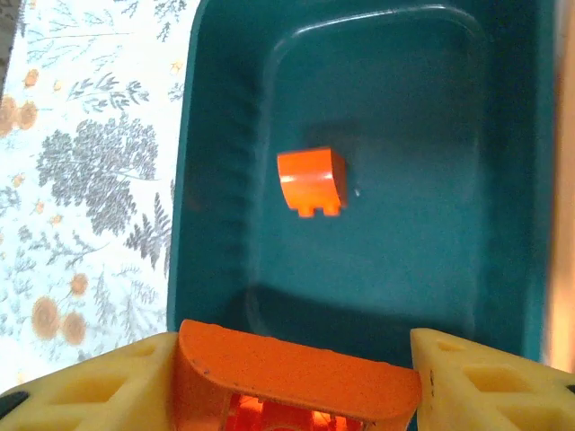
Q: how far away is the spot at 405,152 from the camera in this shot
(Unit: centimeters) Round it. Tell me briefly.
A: Around 20 centimeters.
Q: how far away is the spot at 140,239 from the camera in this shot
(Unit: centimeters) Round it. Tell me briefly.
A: Around 28 centimeters.
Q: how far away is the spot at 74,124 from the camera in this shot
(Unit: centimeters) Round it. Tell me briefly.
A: Around 32 centimeters.
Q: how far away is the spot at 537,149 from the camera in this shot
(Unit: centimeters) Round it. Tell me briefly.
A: Around 12 centimeters.
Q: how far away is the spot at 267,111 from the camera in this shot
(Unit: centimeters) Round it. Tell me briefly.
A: Around 24 centimeters.
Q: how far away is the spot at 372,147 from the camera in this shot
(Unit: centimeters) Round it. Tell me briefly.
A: Around 21 centimeters.
